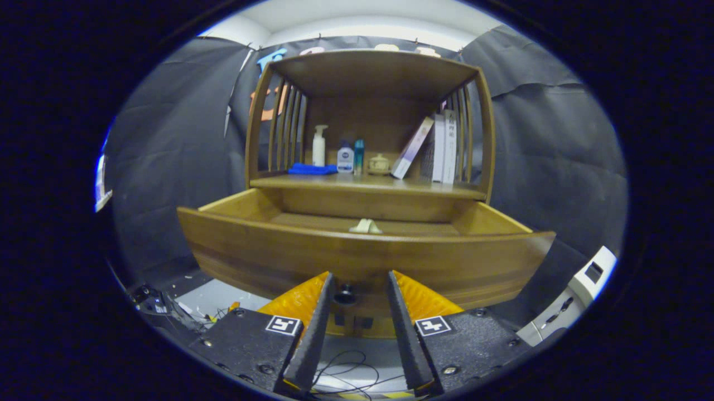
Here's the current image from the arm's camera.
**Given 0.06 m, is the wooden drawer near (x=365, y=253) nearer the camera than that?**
no

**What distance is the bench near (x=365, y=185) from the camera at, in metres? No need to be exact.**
0.37 m

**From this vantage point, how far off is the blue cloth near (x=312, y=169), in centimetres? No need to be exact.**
56 cm

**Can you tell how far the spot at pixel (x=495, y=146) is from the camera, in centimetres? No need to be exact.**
29 cm

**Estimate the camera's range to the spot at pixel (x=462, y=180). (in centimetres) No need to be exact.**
46 cm

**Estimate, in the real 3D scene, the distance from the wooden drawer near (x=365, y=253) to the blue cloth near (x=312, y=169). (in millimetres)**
484 mm

